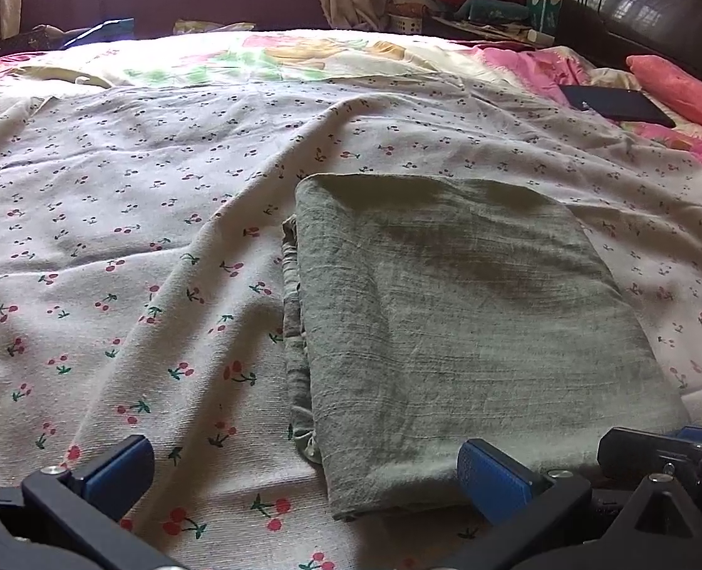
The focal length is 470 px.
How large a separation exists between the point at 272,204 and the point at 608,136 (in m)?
0.50

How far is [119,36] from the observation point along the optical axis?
1.43 meters

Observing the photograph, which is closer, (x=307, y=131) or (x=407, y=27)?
(x=307, y=131)

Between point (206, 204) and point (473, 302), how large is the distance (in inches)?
7.92

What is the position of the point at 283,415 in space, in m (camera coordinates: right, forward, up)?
(-0.029, 0.197, -0.057)

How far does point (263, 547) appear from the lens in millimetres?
149

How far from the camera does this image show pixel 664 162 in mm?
531

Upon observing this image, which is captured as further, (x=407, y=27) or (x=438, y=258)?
(x=407, y=27)

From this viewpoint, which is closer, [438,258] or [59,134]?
[438,258]

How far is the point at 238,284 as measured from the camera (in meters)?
0.25

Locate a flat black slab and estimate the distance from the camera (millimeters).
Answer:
(618, 105), 774 millimeters

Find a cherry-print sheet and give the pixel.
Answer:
(63, 248)

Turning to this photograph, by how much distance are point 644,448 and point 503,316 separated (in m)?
0.12

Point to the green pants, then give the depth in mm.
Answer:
(463, 324), 222 mm

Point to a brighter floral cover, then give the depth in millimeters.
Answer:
[275, 57], 743 millimeters

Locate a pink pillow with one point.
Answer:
(696,95)

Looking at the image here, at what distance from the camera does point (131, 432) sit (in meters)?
0.16

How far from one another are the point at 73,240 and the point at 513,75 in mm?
814

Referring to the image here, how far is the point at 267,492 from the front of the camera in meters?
0.17

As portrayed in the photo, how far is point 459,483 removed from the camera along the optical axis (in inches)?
5.60

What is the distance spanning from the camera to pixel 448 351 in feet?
0.67

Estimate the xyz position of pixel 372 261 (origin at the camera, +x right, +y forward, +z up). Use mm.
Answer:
(11, 239, 12)
